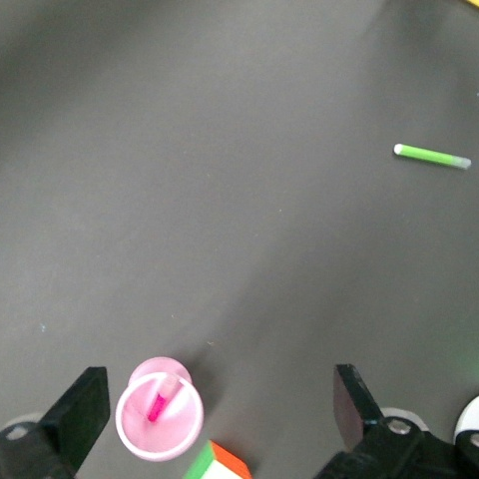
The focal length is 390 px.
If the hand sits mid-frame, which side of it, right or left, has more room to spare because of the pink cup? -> Right.
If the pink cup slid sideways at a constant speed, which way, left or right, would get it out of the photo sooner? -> Left.
